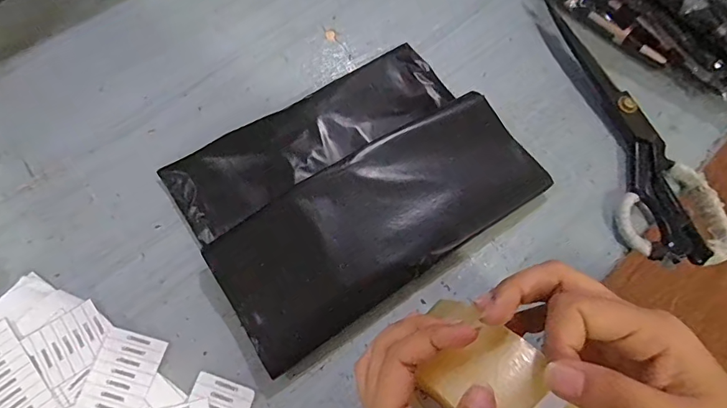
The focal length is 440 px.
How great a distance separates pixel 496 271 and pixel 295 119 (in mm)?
218

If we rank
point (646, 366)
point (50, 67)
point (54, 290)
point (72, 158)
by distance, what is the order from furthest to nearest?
point (50, 67) → point (72, 158) → point (54, 290) → point (646, 366)

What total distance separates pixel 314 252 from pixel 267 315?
0.193 ft

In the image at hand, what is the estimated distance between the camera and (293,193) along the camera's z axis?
0.36m

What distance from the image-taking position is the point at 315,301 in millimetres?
338

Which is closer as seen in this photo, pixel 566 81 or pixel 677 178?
pixel 677 178

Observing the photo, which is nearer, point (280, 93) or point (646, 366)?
point (646, 366)

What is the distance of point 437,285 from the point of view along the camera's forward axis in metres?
0.36

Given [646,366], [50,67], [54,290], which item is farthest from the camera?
[50,67]

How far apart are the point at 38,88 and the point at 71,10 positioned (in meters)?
0.11

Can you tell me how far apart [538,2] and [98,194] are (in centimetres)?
49.1

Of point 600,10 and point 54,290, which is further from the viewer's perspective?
point 600,10

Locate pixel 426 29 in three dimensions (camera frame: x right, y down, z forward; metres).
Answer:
(0.068, -0.191, 0.481)

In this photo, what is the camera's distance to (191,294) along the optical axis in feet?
1.13

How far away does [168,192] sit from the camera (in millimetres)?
377

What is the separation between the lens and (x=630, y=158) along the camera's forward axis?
0.41 m

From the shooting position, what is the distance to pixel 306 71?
44.3cm

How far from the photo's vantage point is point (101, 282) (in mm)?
341

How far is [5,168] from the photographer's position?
383mm

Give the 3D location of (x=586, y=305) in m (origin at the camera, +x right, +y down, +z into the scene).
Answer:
(0.099, 0.045, 0.199)

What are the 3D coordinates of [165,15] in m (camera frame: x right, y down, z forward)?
(-0.215, -0.204, 0.468)

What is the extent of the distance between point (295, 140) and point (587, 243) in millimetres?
266

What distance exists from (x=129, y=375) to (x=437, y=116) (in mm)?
323
